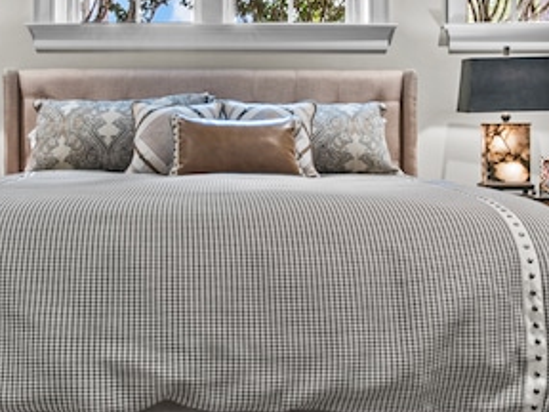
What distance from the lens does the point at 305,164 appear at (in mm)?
3255

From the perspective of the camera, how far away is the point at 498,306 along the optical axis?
1643 millimetres

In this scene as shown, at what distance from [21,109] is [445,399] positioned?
2810mm

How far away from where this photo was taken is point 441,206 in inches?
72.5

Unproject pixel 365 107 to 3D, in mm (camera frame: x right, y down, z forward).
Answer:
(375, -409, 3621)

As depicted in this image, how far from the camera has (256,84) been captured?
3.93m

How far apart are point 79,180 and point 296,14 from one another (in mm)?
1919

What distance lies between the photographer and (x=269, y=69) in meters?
4.01

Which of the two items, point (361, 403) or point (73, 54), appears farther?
point (73, 54)

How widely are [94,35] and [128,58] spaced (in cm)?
19

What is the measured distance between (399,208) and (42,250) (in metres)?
0.72

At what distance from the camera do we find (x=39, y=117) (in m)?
3.55

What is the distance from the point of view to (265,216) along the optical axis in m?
1.77

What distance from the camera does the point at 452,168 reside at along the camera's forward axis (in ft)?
13.6

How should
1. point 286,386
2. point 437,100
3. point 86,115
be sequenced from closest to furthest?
point 286,386 → point 86,115 → point 437,100

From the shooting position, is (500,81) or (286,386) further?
(500,81)

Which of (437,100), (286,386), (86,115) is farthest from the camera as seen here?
(437,100)

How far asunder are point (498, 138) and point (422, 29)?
616 mm

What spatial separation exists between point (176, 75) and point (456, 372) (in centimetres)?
258

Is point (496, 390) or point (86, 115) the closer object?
point (496, 390)

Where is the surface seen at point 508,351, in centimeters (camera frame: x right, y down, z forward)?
(42, 26, 163)

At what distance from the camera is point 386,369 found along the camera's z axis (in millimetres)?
1608

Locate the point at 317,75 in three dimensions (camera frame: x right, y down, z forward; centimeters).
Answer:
(19, -60, 395)
